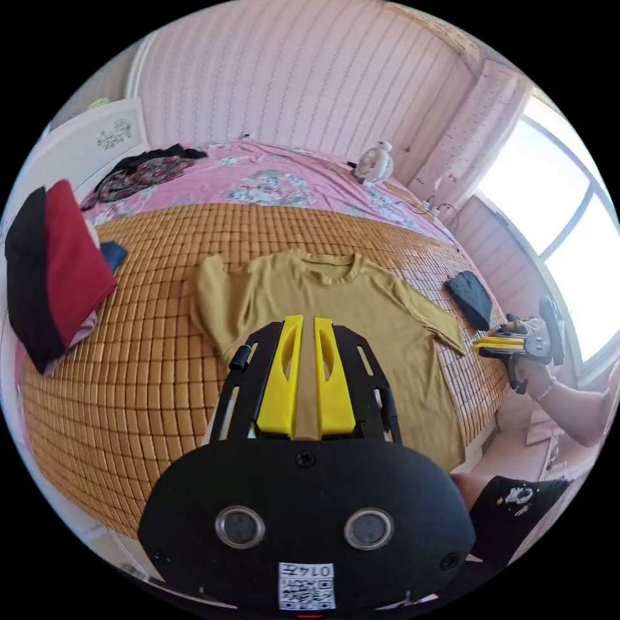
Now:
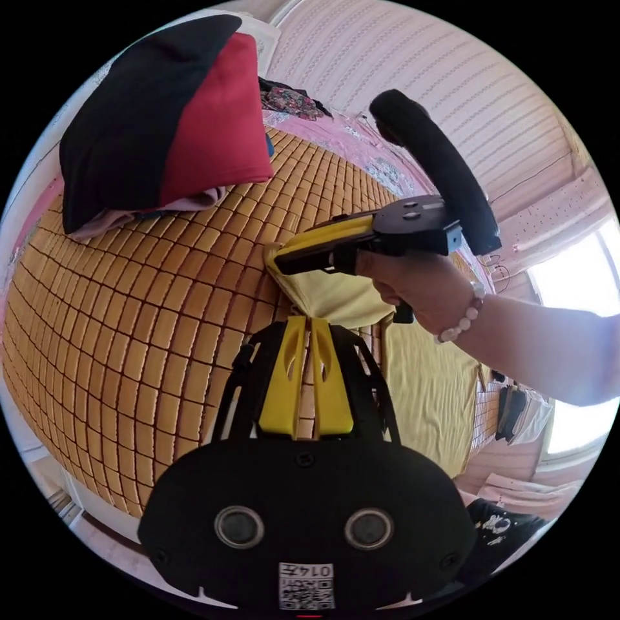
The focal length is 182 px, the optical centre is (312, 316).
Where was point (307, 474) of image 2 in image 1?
on the gripper
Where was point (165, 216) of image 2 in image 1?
[77, 347]
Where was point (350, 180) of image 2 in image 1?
[201, 225]
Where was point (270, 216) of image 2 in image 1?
[126, 314]
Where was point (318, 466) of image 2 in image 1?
on the gripper
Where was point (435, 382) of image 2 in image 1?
hidden
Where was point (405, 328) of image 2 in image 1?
hidden
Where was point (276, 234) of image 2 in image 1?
[130, 328]
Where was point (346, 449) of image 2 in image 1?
on the gripper
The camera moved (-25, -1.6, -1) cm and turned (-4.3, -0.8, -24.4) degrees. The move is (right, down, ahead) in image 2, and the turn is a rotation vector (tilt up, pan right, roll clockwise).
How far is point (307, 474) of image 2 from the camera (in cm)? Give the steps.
Match in image 1: it moves with the camera, so can't triangulate
Estimated depth ≈ 4.1 cm
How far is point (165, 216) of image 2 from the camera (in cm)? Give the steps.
Match in image 1: (77, 347)
Lens distortion: too large to triangulate
Estimated depth ≈ 17.0 cm
